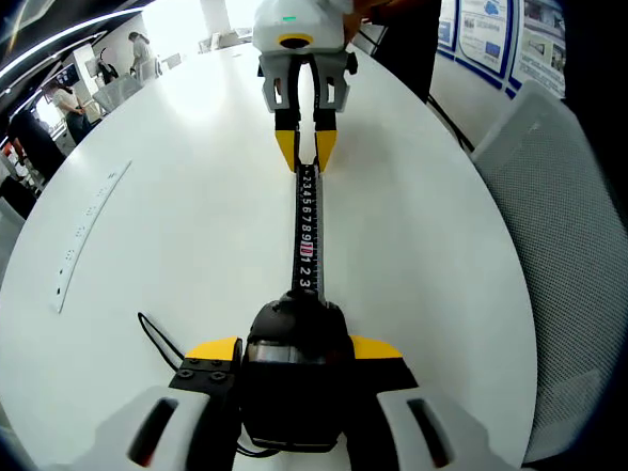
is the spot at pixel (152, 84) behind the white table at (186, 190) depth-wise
yes
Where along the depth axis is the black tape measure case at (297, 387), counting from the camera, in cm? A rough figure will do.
7 cm
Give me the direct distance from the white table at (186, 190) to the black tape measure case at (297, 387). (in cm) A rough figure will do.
26 cm
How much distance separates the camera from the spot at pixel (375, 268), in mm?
184 mm
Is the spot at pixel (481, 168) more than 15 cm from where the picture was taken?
yes
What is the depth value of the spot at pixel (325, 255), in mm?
192 mm
